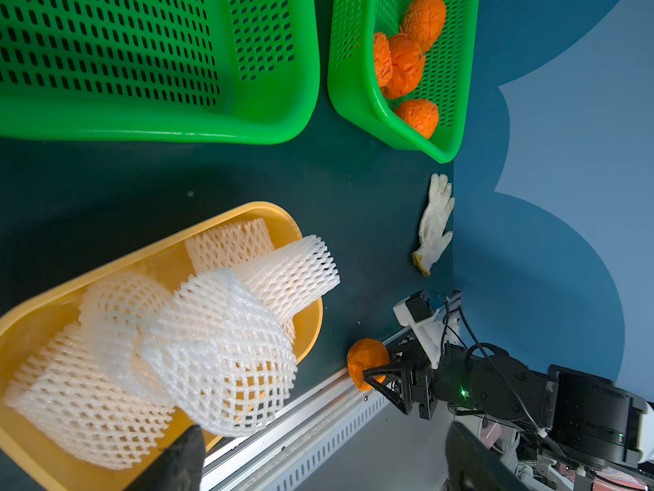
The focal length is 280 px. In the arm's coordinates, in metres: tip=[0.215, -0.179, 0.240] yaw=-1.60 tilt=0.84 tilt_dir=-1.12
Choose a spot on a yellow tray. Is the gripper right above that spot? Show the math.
Yellow tray: pixel (12, 432)
Where the gripper would land: (207, 342)
Gap right in the picture ~ -0.088 m
Gap up in the picture ~ -0.046 m
Picture right, in the arm's axes = (cos(yaw), sin(yaw)) = (cos(-1.60), sin(-1.60)) = (-0.029, -1.000)
Picture up, in the arm's axes = (-sin(yaw), cos(yaw)) = (1.000, -0.029)
Move = gap right * picture right + gap up * picture up = -0.088 * (-0.029, -1.000) + (-0.046) * (1.000, -0.029) = (-0.043, 0.089) m
Goal = tip + move = (0.215, -0.179) + (-0.043, 0.089) = (0.172, -0.090) m
Distance to move = sqrt((-0.043)**2 + 0.089**2) = 0.099 m
Lined up (within 0.02 m)? 0.099 >= 0.02, so no
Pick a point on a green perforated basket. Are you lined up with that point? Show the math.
Green perforated basket: pixel (61, 69)
Where the gripper would land: (207, 342)
Gap right in the picture ~ -0.046 m
Gap up in the picture ~ 0.169 m
Picture right, in the arm's axes = (cos(yaw), sin(yaw)) = (cos(-1.60), sin(-1.60)) = (-0.029, -1.000)
Picture up, in the arm's axes = (-sin(yaw), cos(yaw)) = (1.000, -0.029)
Move = gap right * picture right + gap up * picture up = -0.046 * (-0.029, -1.000) + 0.169 * (1.000, -0.029) = (0.170, 0.041) m
Goal = tip + move = (0.215, -0.179) + (0.170, 0.041) = (0.385, -0.138) m
Distance to move = sqrt(0.170**2 + 0.041**2) = 0.175 m
Lined up (within 0.02 m)? 0.175 >= 0.02, so no
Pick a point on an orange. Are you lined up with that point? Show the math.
Orange: pixel (418, 111)
Where the gripper would land: (207, 342)
Gap right in the picture ~ 0.352 m
Gap up in the picture ~ 0.230 m
Picture right, in the arm's axes = (cos(yaw), sin(yaw)) = (cos(-1.60), sin(-1.60)) = (-0.029, -1.000)
Picture up, in the arm's axes = (-sin(yaw), cos(yaw)) = (1.000, -0.029)
Move = gap right * picture right + gap up * picture up = 0.352 * (-0.029, -1.000) + 0.230 * (1.000, -0.029) = (0.220, -0.359) m
Goal = tip + move = (0.215, -0.179) + (0.220, -0.359) = (0.435, -0.538) m
Distance to move = sqrt(0.220**2 + (-0.359)**2) = 0.421 m
Lined up (within 0.02 m)? 0.421 >= 0.02, so no
